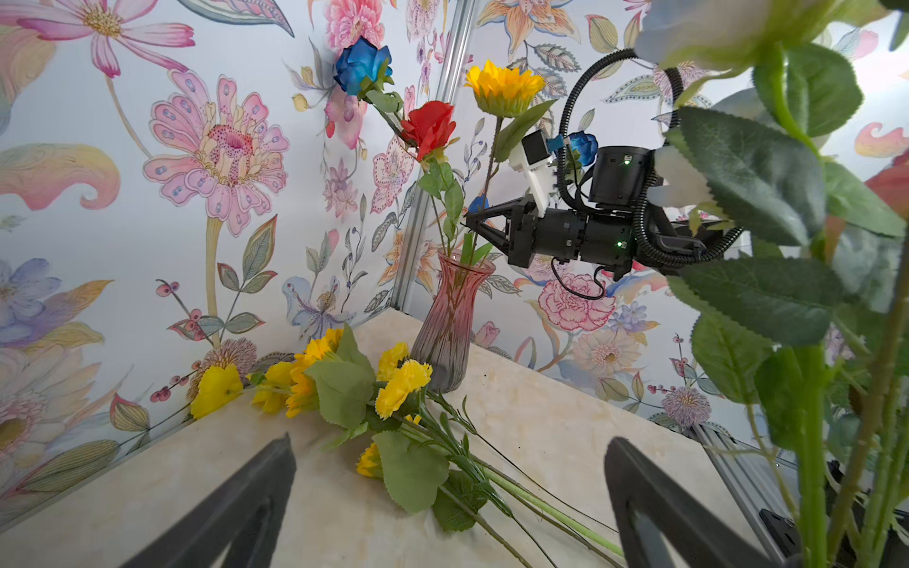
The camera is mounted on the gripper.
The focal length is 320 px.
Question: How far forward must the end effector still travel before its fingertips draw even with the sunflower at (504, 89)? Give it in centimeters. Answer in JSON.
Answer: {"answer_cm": 30.6}

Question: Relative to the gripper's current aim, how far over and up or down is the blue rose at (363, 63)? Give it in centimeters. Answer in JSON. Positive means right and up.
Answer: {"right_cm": -10.8, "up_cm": 13.1}

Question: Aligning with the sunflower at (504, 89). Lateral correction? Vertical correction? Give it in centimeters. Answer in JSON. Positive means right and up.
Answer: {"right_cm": 5.5, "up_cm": 10.1}

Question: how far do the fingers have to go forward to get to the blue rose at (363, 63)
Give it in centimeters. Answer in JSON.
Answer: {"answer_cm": 40.1}

